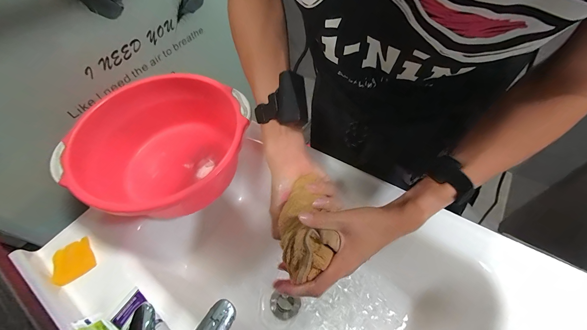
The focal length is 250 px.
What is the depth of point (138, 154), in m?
0.447
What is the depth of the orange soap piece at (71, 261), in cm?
44.7
